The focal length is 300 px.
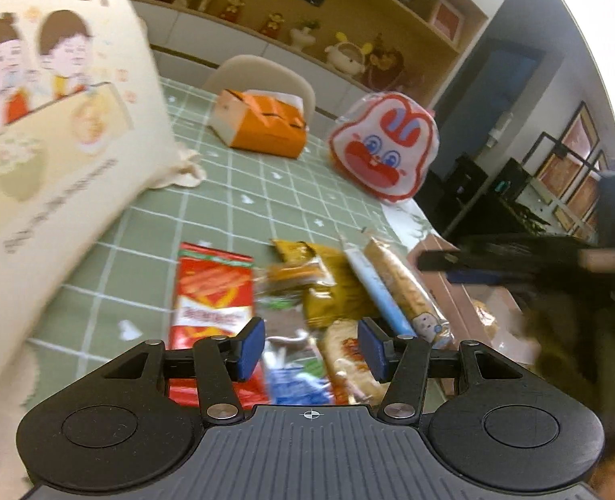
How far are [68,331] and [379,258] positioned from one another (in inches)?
11.84

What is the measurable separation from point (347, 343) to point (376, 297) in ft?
0.148

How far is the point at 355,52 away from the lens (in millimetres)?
1256

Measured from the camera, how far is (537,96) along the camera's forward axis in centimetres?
161.8

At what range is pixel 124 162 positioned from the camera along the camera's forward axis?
19.9 cm

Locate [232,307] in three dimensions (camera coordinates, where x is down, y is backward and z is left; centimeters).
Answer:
(4.0, -20.3, 5.2)

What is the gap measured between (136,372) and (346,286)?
208mm

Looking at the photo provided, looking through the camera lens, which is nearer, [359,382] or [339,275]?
[359,382]

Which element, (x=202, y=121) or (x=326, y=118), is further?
(x=326, y=118)

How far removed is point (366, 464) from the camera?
0.044 metres

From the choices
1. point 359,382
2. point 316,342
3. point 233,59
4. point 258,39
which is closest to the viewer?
point 359,382

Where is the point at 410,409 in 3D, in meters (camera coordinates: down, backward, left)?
(0.037, -0.060, -0.024)

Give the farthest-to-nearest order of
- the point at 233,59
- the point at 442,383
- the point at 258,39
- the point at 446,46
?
the point at 446,46
the point at 258,39
the point at 233,59
the point at 442,383

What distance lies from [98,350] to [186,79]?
1.262 m

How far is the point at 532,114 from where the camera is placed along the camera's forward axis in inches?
66.69

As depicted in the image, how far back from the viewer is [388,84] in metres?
1.452

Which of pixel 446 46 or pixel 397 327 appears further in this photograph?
pixel 446 46

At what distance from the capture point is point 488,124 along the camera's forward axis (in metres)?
2.121

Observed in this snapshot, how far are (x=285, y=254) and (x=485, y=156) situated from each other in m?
2.453

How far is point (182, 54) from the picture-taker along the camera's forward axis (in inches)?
38.56

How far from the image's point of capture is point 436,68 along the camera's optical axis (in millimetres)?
1261

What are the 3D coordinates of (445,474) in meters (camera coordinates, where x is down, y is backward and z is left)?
(0.040, -0.039, -0.025)

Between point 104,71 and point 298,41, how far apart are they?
1.387 m
